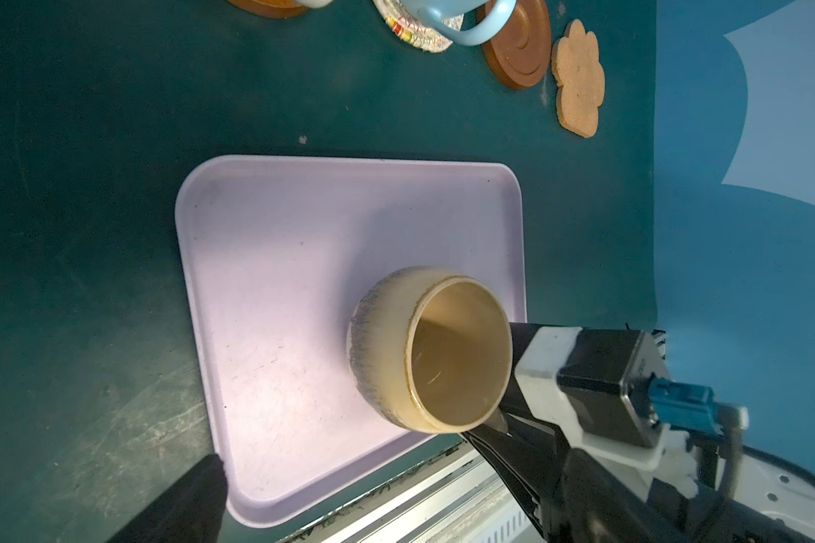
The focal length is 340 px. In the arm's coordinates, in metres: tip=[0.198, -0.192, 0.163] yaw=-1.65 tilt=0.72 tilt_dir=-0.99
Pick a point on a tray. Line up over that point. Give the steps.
Tray: at (296, 229)
Where the gripper would land: (255, 349)
Gap right in the image ≈ 0.027 m
Gap up in the image ≈ 0.072 m
Image right, in the arm's axes = (cos(yaw), sin(yaw)) = (cos(-1.65), sin(-1.65)) = (-0.079, -0.997)
Image up, in the arm's axes = (-sin(yaw), cos(yaw)) = (0.997, -0.079)
Move = gap right × image right + gap up × image up = 0.027 × (-0.079, -0.997) + 0.072 × (0.997, -0.079) = (0.070, -0.033) m
New position = tip + move = (0.198, -0.192) + (0.070, -0.033) = (0.268, -0.225) m
Distance to move = √(0.070² + (-0.033)²) = 0.077 m
Lined up before the move (within 0.02 m)? 0.077 ≥ 0.02, so no
